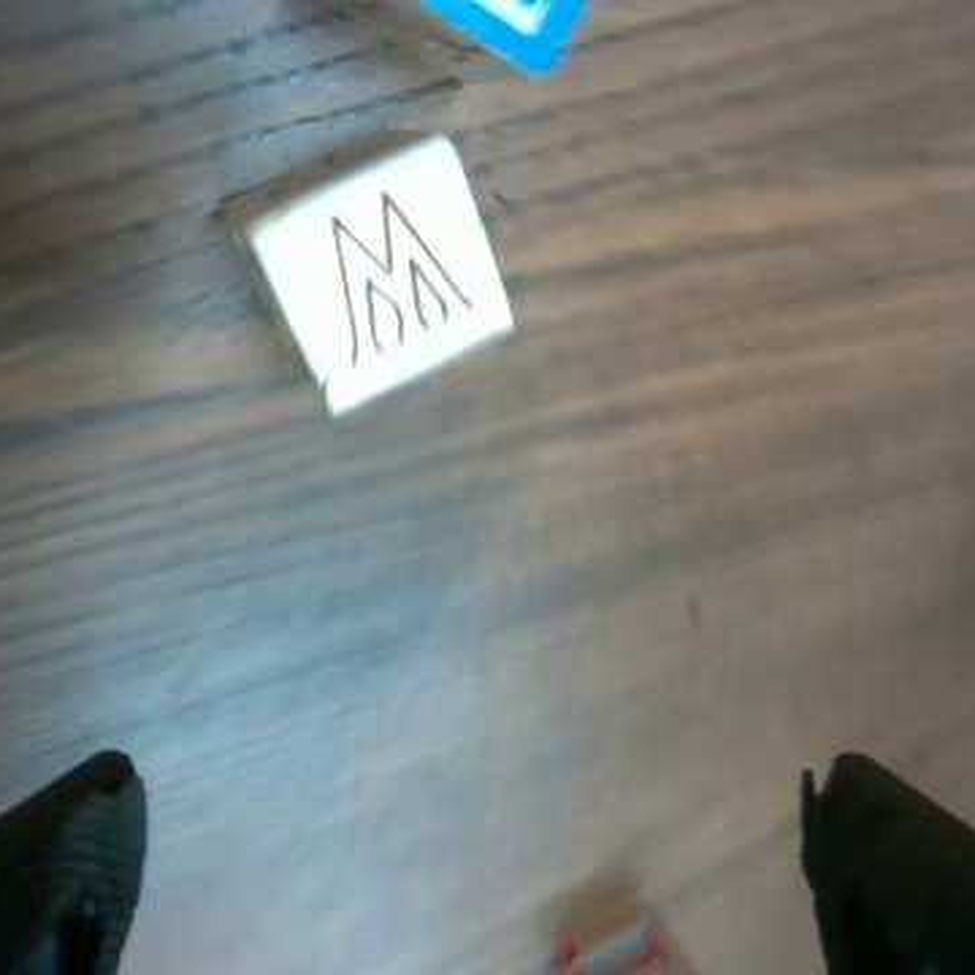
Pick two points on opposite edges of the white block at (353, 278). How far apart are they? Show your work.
Real span ≈ 3.3 cm
Opposite edges: (277, 314), (480, 219)
Apparent span = sqrt((480 - 277)^2 + (314 - 219)^2) = 224 px
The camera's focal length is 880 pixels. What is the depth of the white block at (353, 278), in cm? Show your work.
Distance = focal length * real span / apparent span = 880 * 3.3 / 224 = 13.0 cm
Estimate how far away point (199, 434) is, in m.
0.156
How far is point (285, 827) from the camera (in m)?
0.195
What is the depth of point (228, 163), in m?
0.142
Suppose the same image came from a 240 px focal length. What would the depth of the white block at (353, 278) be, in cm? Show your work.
Distance = focal length * real span / apparent span = 240 * 3.3 / 224 = 3.5 cm
